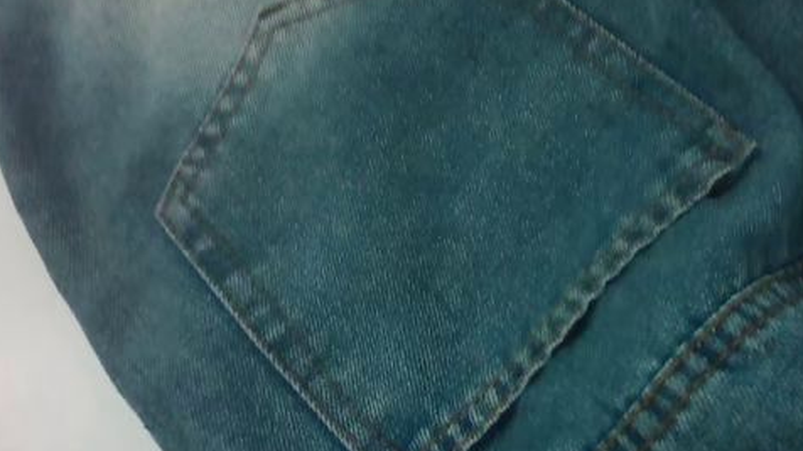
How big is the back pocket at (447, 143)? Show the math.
Physical span ≈ 12.1 cm
Edge pixels: (259, 347), (574, 8)
Apparent span = √((574 - 259)² + (347 - 8)²) = 463 px
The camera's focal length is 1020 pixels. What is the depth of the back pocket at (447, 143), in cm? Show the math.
Distance from the camera = focal length · physical span / apparent span = 1020 · 12.1 / 463 = 26.7 cm
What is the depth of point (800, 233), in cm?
23.5
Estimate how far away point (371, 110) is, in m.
0.28
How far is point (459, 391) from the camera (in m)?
0.25
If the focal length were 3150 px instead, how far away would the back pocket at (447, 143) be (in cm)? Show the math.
Distance from the camera = focal length · physical span / apparent span = 3150 · 12.1 / 463 = 82.3 cm
